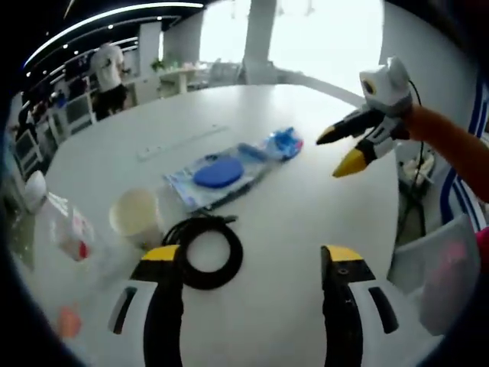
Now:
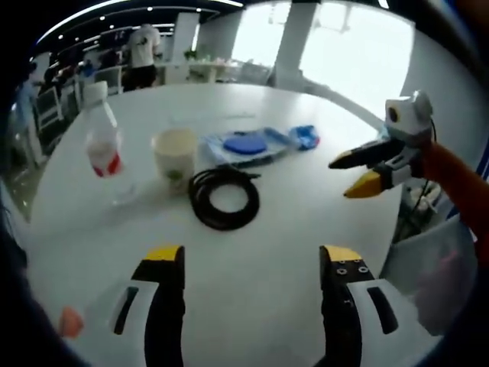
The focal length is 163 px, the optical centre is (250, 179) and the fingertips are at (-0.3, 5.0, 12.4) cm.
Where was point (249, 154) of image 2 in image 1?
[223, 187]
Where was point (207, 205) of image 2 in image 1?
[186, 266]
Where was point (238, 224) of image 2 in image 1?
[224, 281]
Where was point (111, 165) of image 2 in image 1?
[81, 251]
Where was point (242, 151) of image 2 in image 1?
[215, 184]
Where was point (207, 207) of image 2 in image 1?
[187, 268]
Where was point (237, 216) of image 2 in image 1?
[220, 273]
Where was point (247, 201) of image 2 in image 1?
[229, 252]
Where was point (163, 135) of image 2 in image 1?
[120, 203]
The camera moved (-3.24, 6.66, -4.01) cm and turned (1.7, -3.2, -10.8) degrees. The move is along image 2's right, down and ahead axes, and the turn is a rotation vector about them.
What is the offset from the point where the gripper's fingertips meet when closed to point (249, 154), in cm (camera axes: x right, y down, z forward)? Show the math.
Same point in image 1: (223, 187)
Lens distortion: small
Corrected for the turn = (223, 187) rotated by (-1.7, 3.2, 10.8) degrees = (231, 187)
Parallax in y = 187 − 154 = 33 px
Pixels from centre = 187 − 179 = 8 px
Depth = (focal length × move down − pixels from centre × move ahead) ÷ parallax = (163 × 6.66 − 8 × (-4.01)) ÷ 33 = (1085.58 − (-32.08)) ÷ 33 = 1117.66 ÷ 33 = 33.9 cm
Right of the camera = (x − centre x) × depth ÷ focal length = (249 − 250) × 33.9 ÷ 163 = -0.2 cm
Down from the camera = (y − centre y) × depth ÷ focal length = (154 − 179) × 33.9 ÷ 163 = -5.2 cm
From the fingertips = (right, down, depth) − fingertips = (-0.2, -5.2, 33.9) − (-0.3, 5.0, 12.4) = (0.1, -10.2, 21.5) cm
Between the fingers? no
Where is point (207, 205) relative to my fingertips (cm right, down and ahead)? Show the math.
Same point in image 1: (186, 266)
Lens distortion: too large to triangulate
Depth ≈ 22.1 cm
Right of the camera ≈ -6.2 cm
Down from the camera ≈ 3.6 cm
From the fingertips = (right, down, depth) − fingertips = (-6.2, 3.6, 22.1) − (-0.3, 5.0, 12.4) = (-5.9, -1.4, 9.7) cm
Between the fingers? no
